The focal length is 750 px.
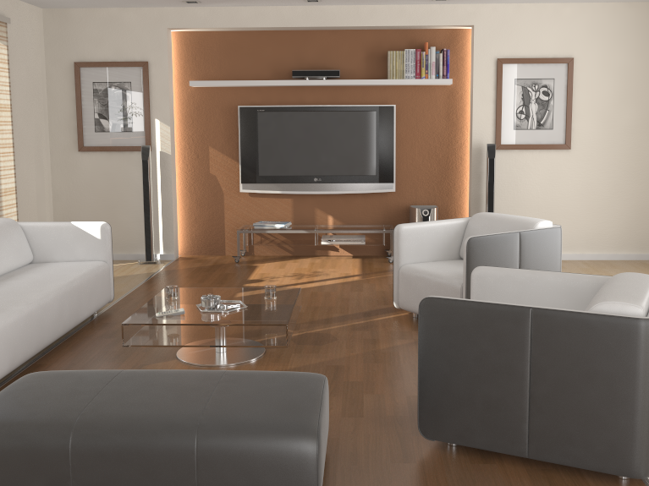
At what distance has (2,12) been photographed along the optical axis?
6562 mm

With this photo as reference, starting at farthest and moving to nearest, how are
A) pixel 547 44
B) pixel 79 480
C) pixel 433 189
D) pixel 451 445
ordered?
pixel 433 189 → pixel 547 44 → pixel 451 445 → pixel 79 480

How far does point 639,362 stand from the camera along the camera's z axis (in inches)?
107

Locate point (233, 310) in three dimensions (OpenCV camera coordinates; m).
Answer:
(-0.52, 0.39, 4.32)

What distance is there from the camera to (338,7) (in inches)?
284

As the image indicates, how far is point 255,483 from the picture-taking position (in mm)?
2602

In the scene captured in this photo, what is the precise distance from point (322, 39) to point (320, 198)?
5.30 ft

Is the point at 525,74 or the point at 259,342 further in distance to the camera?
the point at 525,74

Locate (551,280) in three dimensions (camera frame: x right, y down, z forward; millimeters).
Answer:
(1067, 175, 3518)

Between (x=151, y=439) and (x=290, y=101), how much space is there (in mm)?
5454

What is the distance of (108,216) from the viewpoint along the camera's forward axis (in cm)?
766

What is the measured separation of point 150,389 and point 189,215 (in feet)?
16.6

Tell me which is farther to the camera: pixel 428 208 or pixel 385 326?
pixel 428 208

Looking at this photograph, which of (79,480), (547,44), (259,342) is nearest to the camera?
(79,480)

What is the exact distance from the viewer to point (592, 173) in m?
7.34

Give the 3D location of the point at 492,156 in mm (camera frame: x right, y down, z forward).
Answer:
(1608, -829, 7150)

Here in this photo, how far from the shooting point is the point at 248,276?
6799mm

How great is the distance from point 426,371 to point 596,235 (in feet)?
16.2

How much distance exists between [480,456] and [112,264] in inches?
134

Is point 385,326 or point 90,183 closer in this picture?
point 385,326

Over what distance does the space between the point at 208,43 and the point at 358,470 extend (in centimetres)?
559

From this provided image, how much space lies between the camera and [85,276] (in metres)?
5.06

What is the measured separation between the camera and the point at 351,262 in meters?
7.45
